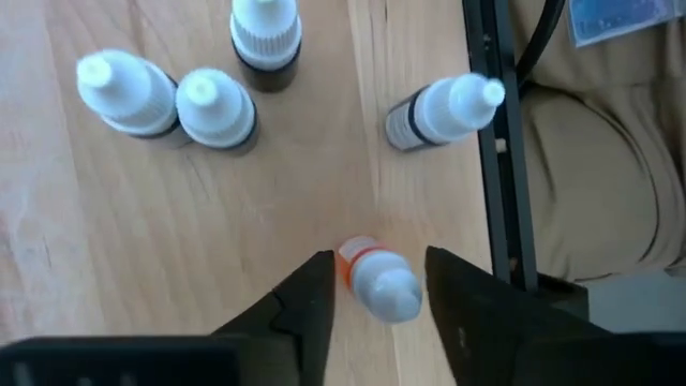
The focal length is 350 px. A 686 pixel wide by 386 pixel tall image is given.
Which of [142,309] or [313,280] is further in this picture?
[142,309]

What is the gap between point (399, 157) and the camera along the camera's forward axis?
133 mm

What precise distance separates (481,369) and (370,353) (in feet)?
0.233

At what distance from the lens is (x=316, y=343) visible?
0.243ft

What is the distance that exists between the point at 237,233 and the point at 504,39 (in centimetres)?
12.8

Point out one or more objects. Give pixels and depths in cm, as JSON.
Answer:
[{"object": "black frame rail", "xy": [498, 139], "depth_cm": 14.3}, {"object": "white cap", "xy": [370, 279], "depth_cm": 9.0}]

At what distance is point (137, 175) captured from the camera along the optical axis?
11.5 cm

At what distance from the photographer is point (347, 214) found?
13.0 cm

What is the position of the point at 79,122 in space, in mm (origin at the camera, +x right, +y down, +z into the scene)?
(-86, -24, 111)

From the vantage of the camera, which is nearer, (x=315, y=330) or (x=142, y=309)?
(x=315, y=330)

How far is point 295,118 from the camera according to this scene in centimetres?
12.5

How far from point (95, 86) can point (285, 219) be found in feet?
0.232

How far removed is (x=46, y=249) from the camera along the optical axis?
111mm

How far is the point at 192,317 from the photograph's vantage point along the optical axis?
0.120m

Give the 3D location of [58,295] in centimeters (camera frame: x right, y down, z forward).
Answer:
(-9.4, 3.2, 11.2)

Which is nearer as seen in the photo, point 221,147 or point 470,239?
point 221,147

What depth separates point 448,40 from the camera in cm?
13.6

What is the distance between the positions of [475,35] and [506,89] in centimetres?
2.5
